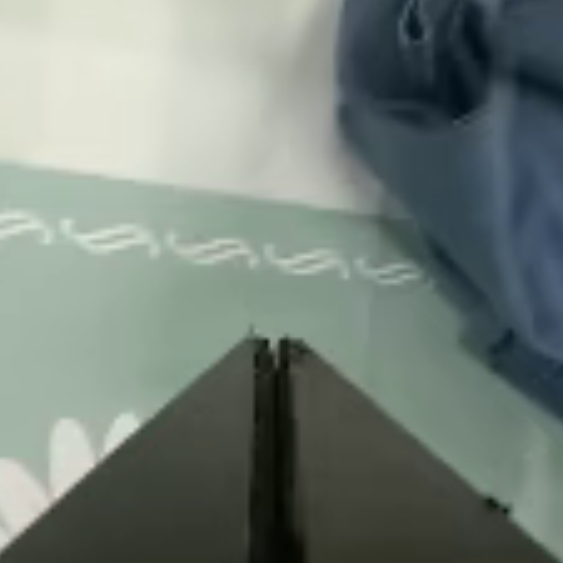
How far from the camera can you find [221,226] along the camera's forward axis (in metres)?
0.386

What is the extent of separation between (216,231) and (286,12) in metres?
0.077

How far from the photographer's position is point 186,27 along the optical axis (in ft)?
1.241

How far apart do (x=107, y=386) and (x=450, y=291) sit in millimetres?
130

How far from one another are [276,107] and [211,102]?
23 millimetres

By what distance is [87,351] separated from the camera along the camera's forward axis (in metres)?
0.366

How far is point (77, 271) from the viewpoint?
36.4 centimetres

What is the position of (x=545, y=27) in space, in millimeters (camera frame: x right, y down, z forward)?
(88, -84, 391)

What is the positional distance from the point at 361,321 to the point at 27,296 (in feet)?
0.379

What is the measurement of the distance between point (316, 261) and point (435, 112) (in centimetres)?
6.5

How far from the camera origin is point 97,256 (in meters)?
0.367

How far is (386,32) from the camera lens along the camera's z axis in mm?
403

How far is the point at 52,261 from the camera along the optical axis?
36.1 centimetres

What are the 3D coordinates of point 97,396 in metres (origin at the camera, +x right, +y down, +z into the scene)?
(-0.056, 0.035, 0.368)

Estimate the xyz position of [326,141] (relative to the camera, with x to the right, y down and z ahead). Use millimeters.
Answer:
(15, -47, 402)

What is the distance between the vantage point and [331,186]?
403mm

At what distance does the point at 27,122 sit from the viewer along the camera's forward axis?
0.356 m

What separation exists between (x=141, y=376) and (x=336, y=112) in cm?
11.0
